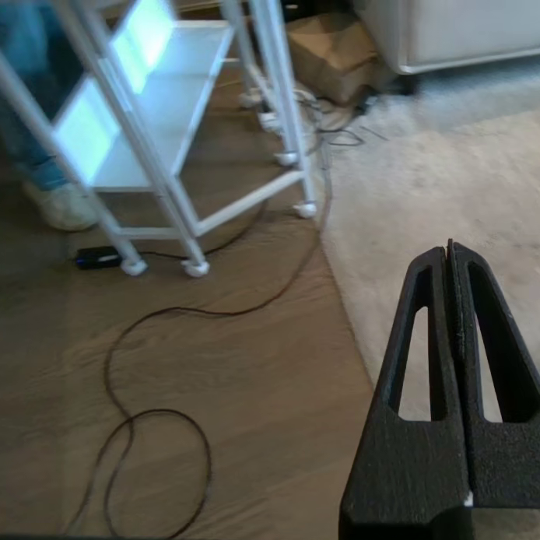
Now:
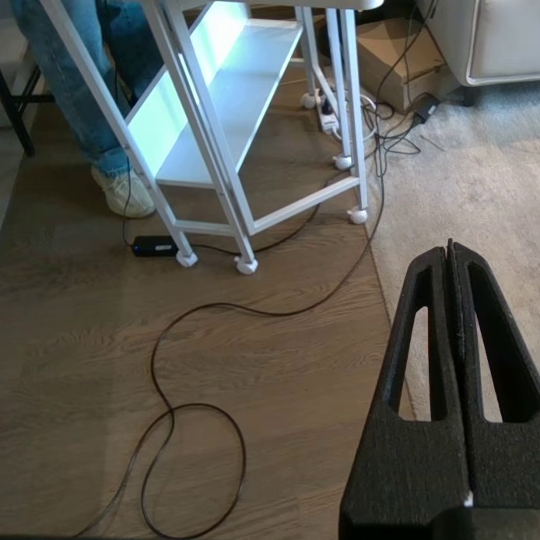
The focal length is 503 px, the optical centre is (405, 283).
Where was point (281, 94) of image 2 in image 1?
[218, 96]
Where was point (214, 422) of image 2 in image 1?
[175, 427]
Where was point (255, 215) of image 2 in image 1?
[200, 216]
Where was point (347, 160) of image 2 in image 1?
[290, 156]
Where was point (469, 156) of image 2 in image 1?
[412, 143]
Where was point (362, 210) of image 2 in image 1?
[309, 203]
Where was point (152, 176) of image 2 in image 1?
[88, 184]
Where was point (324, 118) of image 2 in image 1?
[263, 117]
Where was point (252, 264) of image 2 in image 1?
[201, 267]
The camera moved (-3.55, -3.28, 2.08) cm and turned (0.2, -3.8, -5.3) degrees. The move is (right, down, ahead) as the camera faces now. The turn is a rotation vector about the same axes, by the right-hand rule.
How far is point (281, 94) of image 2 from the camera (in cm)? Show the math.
In image 1: (218, 96)
Lens distortion: small
Without the rotation = (218, 96) rotated by (-0.2, 3.8, 5.3) degrees = (273, 87)
Disparity in x = 273 − 281 = -8 px, too small to triangulate
Estimated depth ≈ 178.2 cm
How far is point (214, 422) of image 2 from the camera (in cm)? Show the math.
In image 1: (175, 427)
Lens distortion: small
Without the rotation = (175, 427) rotated by (-0.2, 3.8, 5.3) degrees = (202, 405)
Disparity in y = 405 − 422 = -17 px
Pixels from centre = 405 − 283 = 122 px
Depth = (focal length × move down − pixels from centre × move ahead) / disparity = (503 × (-3.28) − 122 × 2.08) / (-17) = (-1649.84 − 253.76) / (-17) = -1903.6 / (-17) = 112.0 cm
